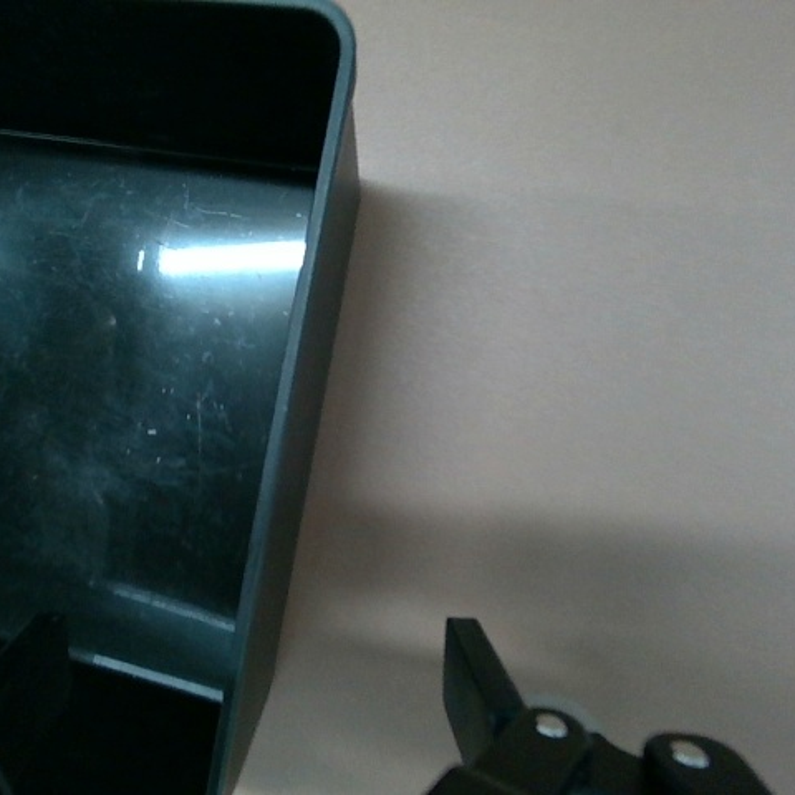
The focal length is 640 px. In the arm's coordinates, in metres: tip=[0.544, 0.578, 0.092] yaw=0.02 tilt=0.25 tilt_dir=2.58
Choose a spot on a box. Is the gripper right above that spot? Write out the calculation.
Box: pixel (63, 219)
Going straight down, the gripper lands at: (263, 633)
Error right in the image ≈ -0.120 m
Error up in the image ≈ 0.145 m
Image right, in the arm's axes = (cos(yaw), sin(yaw)) = (cos(0.02), sin(0.02)) = (1.000, 0.020)
Image up, in the arm's axes = (-sin(yaw), cos(yaw)) = (-0.020, 1.000)
Move = error right × image right + error up × image up = -0.120 × (1.000, 0.020) + 0.145 × (-0.020, 1.000) = (-0.123, 0.143) m
Goal = tip + move = (0.544, 0.578) + (-0.123, 0.143) = (0.421, 0.721) m
Distance to move = √((-0.123)² + 0.143²) = 0.189 m
Lined up (within 0.02 m)? 0.189 ≥ 0.02, so no
